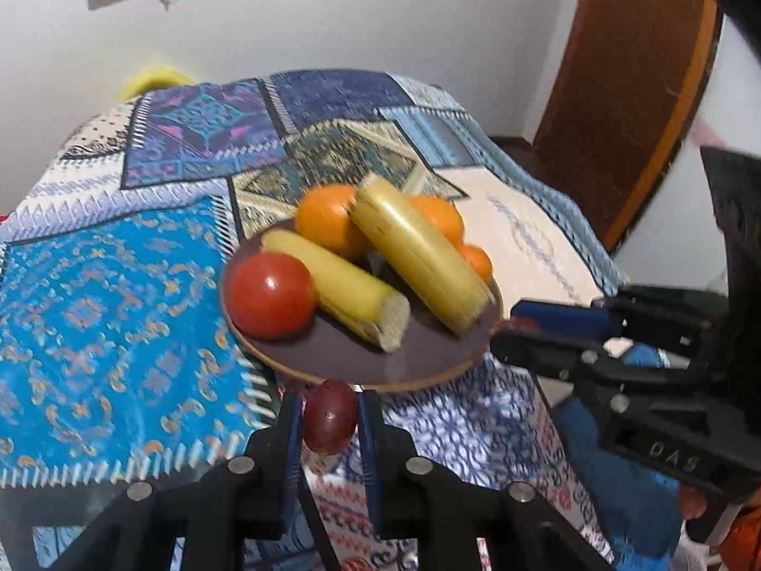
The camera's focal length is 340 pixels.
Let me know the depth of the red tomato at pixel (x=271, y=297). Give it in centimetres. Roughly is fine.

Roughly 17 centimeters

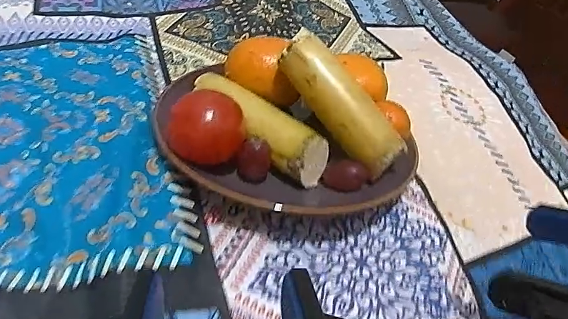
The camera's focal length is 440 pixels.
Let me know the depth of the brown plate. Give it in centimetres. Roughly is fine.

Roughly 27 centimeters

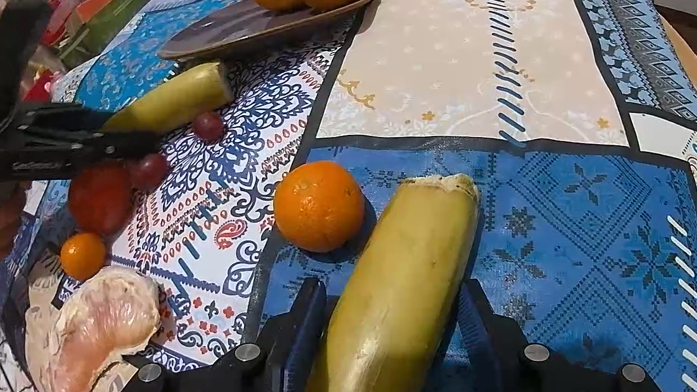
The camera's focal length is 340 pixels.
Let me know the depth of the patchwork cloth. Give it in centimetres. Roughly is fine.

Roughly 18 centimeters

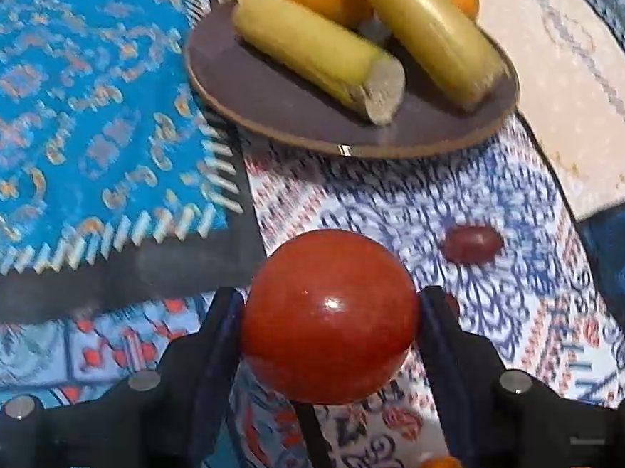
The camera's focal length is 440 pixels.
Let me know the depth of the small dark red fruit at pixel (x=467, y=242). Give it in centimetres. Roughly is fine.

Roughly 19 centimeters

